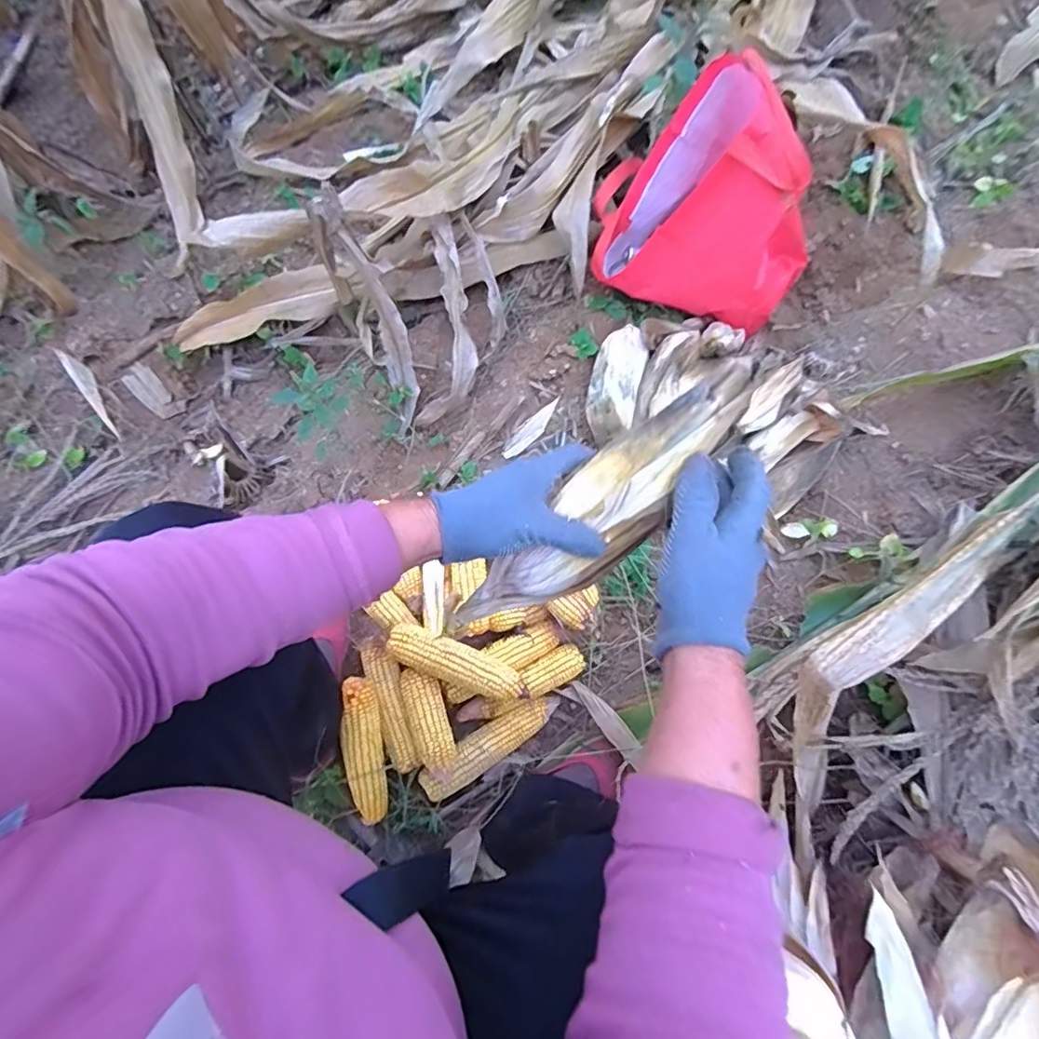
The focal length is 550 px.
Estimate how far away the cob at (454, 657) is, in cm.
67.7
